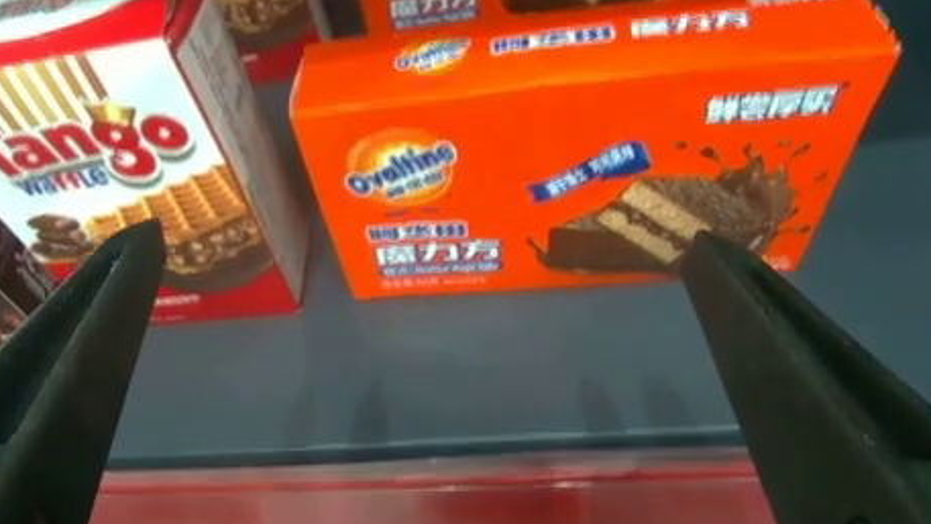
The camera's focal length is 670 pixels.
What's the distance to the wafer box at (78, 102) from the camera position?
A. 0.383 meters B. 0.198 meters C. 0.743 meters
B. 0.198 meters
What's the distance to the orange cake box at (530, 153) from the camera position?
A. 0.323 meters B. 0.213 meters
B. 0.213 meters
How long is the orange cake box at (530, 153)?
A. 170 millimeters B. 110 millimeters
A. 170 millimeters
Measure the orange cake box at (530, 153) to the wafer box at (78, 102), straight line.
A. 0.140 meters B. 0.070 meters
A. 0.140 meters
